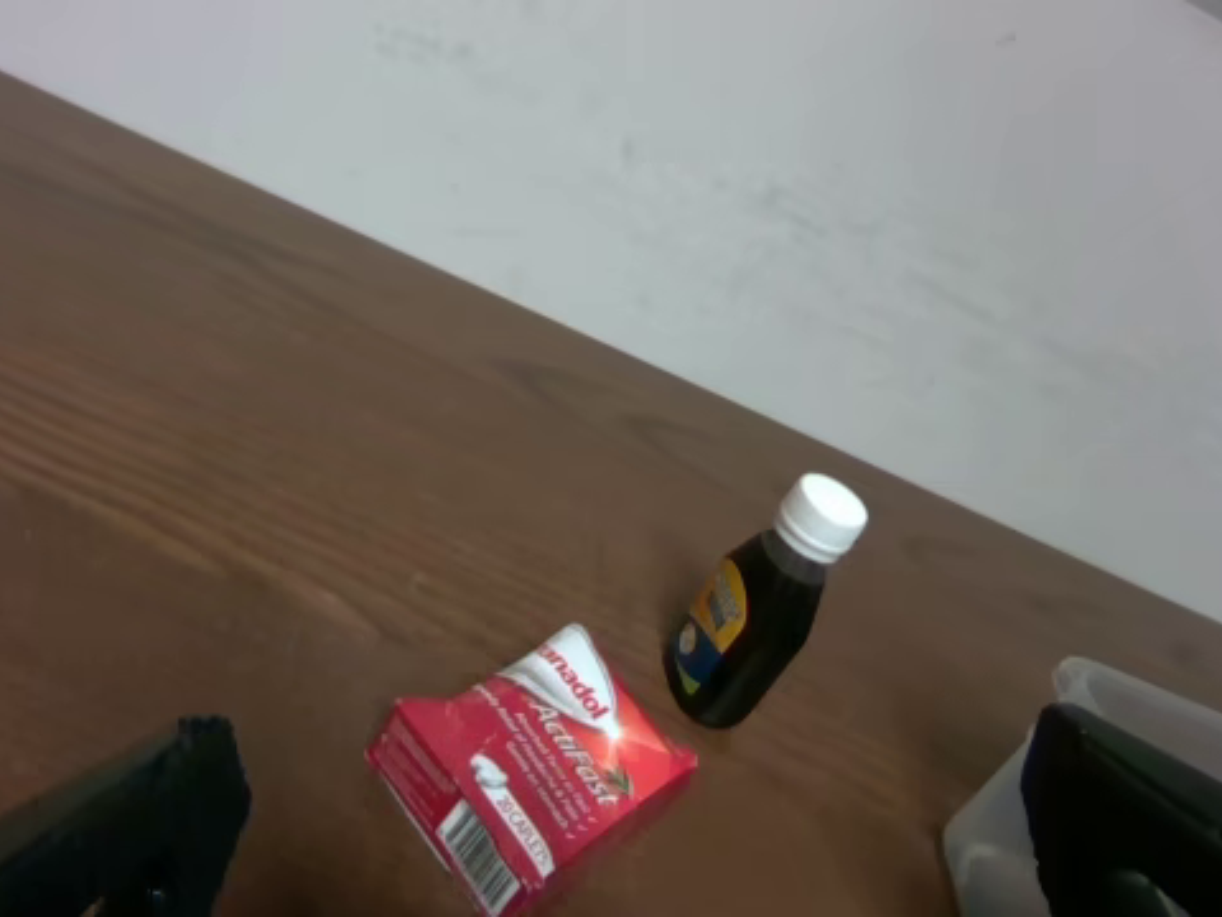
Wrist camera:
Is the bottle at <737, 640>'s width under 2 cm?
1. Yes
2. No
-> 2
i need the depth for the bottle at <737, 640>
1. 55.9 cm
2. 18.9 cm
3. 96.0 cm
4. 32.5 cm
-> 4
